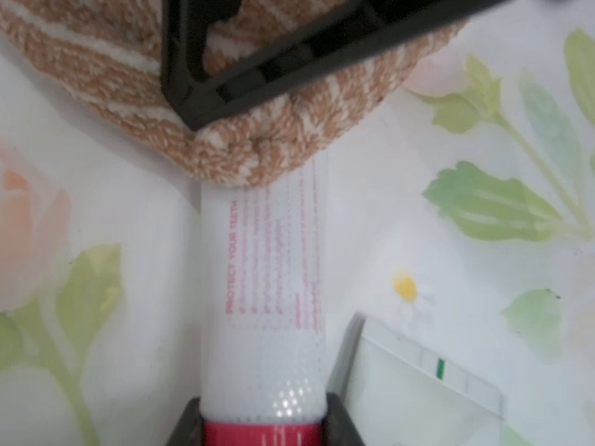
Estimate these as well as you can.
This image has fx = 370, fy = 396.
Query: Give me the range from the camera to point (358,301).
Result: 117mm
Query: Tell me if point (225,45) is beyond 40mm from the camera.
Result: Yes
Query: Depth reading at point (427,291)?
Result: 124mm
